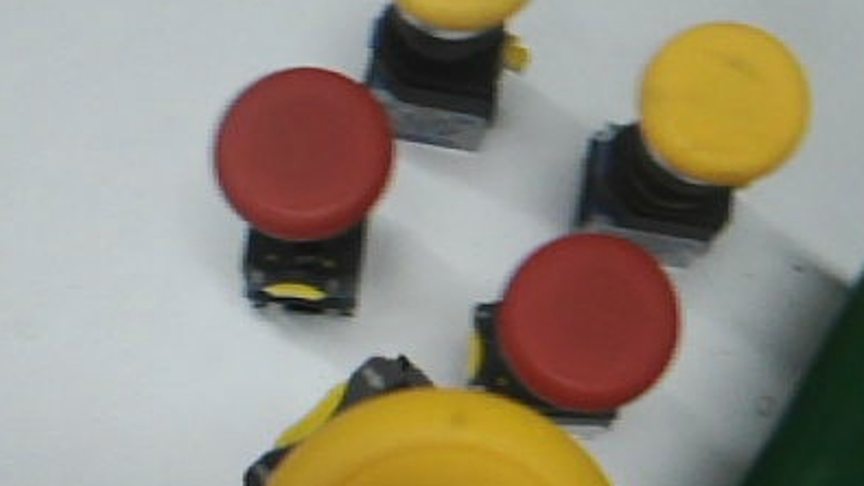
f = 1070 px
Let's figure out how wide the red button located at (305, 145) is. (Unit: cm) 3.7 centimetres
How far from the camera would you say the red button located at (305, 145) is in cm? 22.4 centimetres
